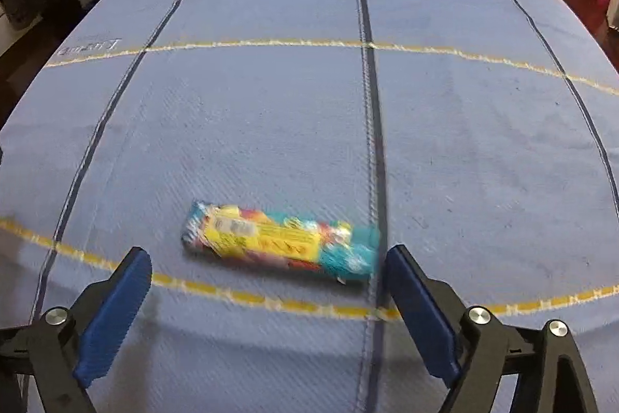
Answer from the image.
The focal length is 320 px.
- grip width for the colourful candy wrapper: 21 mm.
- the colourful candy wrapper z-depth: 119 mm.
